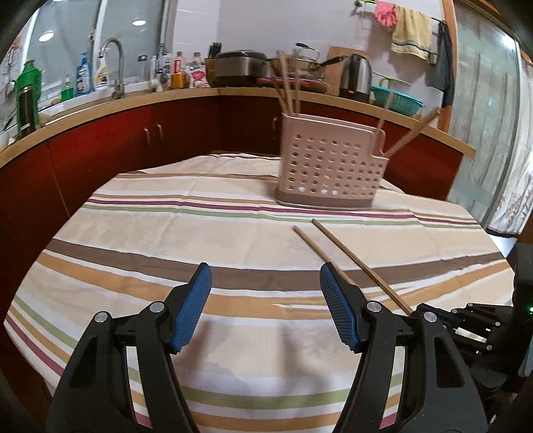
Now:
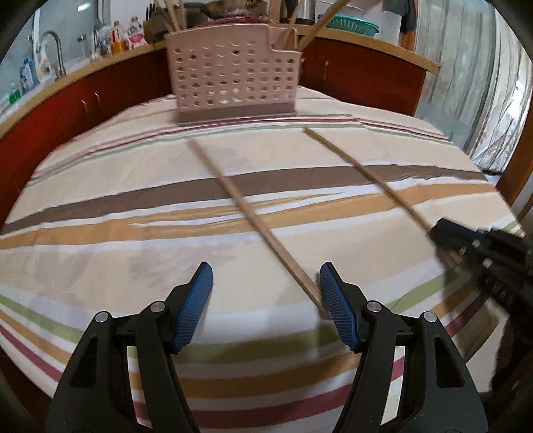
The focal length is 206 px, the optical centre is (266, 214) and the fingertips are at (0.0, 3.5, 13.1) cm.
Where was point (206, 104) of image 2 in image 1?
[309, 191]
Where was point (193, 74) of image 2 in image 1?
[305, 163]
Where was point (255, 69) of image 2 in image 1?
[354, 169]
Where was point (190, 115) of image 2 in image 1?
[291, 197]
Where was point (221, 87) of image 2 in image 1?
[325, 180]
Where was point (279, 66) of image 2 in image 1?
[372, 169]
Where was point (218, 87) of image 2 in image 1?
[322, 179]
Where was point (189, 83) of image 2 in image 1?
[299, 169]
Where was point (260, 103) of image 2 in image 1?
[350, 198]
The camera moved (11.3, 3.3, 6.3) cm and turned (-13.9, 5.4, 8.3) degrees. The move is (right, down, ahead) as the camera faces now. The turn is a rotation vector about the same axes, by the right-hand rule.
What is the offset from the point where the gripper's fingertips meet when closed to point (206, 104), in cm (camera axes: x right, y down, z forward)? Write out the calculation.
Match in image 1: (309, 191)
Lens distortion: too large to triangulate
Depth ≈ 25.4 cm
Right of the camera ≈ -8.6 cm
Down from the camera ≈ -15.8 cm
From the fingertips = (right, down, depth) - fingertips = (-8.6, -15.8, 25.4) - (0.0, 3.5, 13.1) = (-8.6, -19.3, 12.3) cm
Between the fingers? no
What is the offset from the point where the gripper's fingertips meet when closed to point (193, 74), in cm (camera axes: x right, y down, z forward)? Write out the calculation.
Match in image 1: (305, 163)
Lens distortion: too large to triangulate
Depth ≈ 21.7 cm
Right of the camera ≈ -10.0 cm
Down from the camera ≈ -18.9 cm
From the fingertips = (right, down, depth) - fingertips = (-10.0, -18.9, 21.7) - (0.0, 3.5, 13.1) = (-10.0, -22.4, 8.6) cm
Between the fingers? no
